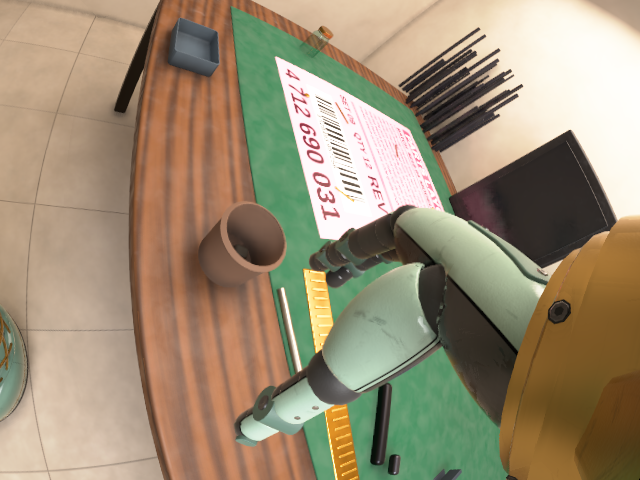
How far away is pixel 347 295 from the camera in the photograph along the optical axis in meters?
0.68

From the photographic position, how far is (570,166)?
1.00m

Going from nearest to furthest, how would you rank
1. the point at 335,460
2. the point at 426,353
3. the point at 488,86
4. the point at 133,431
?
the point at 426,353 → the point at 335,460 → the point at 133,431 → the point at 488,86

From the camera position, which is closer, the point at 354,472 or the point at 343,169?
the point at 354,472

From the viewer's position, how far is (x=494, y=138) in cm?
153.6

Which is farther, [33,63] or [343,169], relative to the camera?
[33,63]

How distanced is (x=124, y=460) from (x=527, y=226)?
1.69m

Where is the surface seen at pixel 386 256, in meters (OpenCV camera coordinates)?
(0.033, 0.008, 0.158)

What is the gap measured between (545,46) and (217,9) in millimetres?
1663

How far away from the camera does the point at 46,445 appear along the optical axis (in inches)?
23.64

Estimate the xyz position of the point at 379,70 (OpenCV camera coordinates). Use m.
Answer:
(0.431, -1.229, 2.133)

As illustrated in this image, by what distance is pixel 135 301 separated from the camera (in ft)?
1.32

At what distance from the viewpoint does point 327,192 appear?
0.78m

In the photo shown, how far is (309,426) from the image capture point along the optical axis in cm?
48.7

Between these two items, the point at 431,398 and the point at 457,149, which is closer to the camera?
the point at 431,398

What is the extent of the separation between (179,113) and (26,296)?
81.4 centimetres

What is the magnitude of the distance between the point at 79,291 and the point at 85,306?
0.06 meters

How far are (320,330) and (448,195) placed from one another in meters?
1.10

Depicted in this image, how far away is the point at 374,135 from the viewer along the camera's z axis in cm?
112.6

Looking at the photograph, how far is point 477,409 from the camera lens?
34.75 inches

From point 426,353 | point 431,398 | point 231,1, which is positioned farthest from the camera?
point 231,1

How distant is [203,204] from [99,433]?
0.86 metres

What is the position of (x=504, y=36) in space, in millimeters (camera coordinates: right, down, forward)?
(1085, -1196, 1452)
